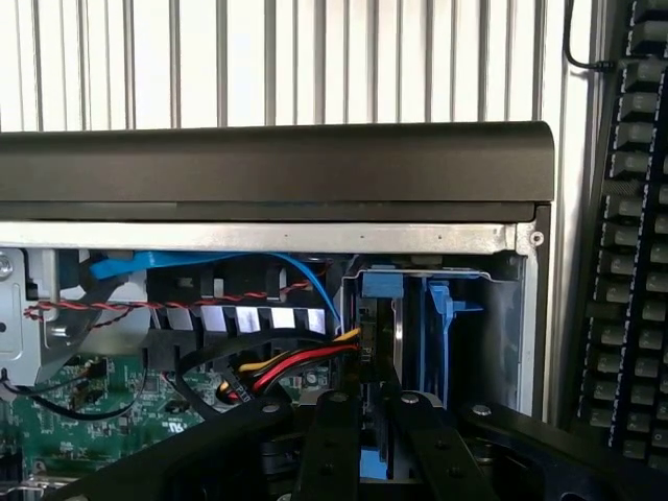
Relative to the camera, is the blue-railed disk @ (377, 312) farther off than the surface at (223, 425)? Yes or no?
Answer:
Yes.
Of the surface at (534, 219) and the surface at (135, 111), which sits deeper in the scene?
Answer:
The surface at (135, 111).
Camera distance of the surface at (317, 136)? In inches, please. No need to be exact.
Answer:
6 in.
